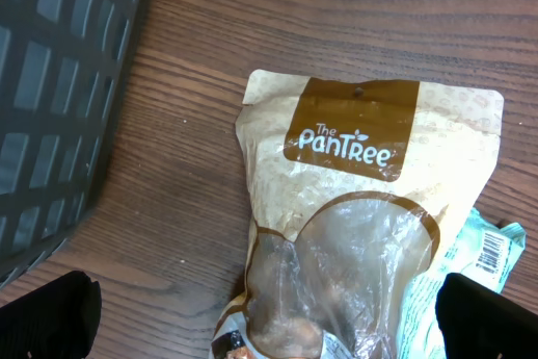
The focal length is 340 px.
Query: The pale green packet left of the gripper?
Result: No.
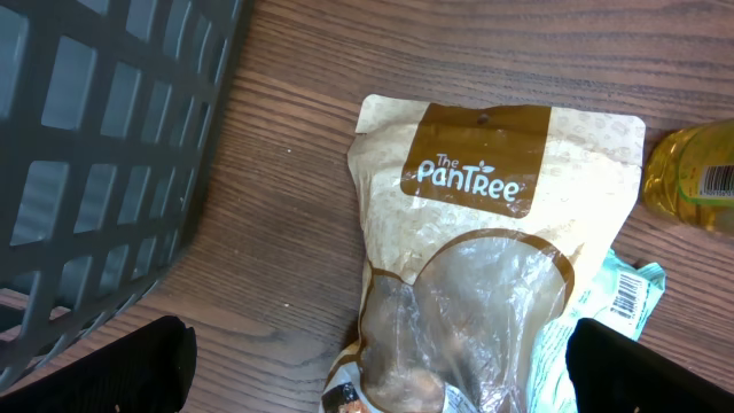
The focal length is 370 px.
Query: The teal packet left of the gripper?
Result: No.
